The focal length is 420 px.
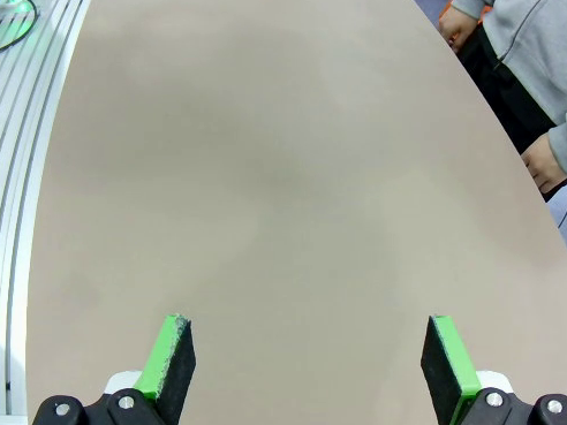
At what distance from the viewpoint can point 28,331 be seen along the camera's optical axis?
10.77 inches

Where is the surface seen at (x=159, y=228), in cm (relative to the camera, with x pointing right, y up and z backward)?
(-10.6, -1.3, -35.0)

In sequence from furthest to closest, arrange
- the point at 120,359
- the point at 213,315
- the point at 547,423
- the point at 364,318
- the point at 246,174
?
the point at 246,174
the point at 364,318
the point at 213,315
the point at 120,359
the point at 547,423

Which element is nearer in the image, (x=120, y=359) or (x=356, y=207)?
(x=120, y=359)

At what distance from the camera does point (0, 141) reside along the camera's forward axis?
531 millimetres

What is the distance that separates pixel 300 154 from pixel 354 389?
9.37 inches

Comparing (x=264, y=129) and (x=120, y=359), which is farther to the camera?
(x=264, y=129)

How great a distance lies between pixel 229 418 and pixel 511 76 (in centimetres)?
72.8

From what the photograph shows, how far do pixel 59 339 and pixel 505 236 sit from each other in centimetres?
46.0

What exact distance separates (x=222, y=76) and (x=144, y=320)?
30.2cm

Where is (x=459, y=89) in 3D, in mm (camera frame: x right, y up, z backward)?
(269, 191, -589)

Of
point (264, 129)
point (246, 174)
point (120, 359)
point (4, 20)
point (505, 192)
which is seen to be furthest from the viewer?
point (4, 20)

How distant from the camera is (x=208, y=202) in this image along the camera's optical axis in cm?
37.6

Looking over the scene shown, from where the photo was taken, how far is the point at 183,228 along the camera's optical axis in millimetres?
356

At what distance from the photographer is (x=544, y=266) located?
1.405 ft

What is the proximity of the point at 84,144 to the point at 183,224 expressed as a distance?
0.14m

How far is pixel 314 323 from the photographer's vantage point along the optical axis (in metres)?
0.33

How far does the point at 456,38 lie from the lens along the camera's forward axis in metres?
0.82

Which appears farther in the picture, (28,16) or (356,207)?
(28,16)

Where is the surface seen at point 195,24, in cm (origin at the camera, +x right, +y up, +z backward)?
(-12.2, 25.8, -52.9)

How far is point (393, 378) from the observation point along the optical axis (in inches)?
12.60

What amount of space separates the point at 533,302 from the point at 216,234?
34.1 centimetres

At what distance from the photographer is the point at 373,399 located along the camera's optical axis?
307 mm
